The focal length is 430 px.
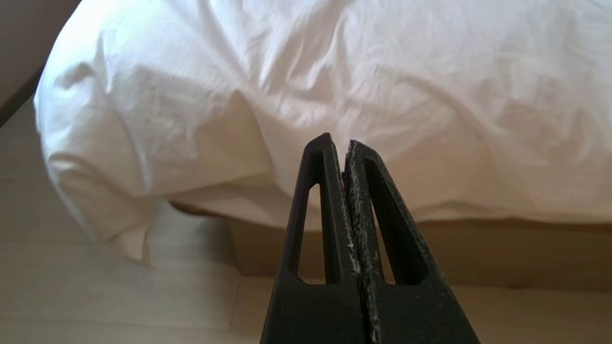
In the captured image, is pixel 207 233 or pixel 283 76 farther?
pixel 207 233

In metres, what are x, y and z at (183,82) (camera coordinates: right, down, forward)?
(-0.140, -0.103, 0.499)

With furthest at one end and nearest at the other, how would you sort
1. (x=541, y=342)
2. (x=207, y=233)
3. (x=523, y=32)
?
(x=207, y=233) → (x=541, y=342) → (x=523, y=32)

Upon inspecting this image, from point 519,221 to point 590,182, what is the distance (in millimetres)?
194

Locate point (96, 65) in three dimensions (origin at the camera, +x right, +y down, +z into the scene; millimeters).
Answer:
(-260, -132, 539)

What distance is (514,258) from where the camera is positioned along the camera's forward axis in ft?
2.738

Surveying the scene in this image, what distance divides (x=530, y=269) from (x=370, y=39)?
2.064ft

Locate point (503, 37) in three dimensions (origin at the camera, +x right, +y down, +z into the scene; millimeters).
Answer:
(224, -153, 486)

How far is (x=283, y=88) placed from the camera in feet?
1.623

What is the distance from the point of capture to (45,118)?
570 millimetres

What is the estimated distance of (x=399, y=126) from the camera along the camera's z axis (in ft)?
1.584

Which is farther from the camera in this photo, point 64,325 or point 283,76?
point 64,325

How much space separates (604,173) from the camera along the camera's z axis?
497 millimetres

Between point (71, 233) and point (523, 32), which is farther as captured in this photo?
point (71, 233)

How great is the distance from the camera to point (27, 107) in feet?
4.633

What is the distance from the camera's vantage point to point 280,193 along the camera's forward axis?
622 mm

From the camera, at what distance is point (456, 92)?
1.552ft

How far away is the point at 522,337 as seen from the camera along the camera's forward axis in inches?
33.01

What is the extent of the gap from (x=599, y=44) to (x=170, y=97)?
0.496 m

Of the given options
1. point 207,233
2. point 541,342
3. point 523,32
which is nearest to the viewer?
point 523,32

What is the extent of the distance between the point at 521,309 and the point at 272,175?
63.8 centimetres

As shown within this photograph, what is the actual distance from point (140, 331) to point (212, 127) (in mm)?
562

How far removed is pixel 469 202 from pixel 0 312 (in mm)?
953
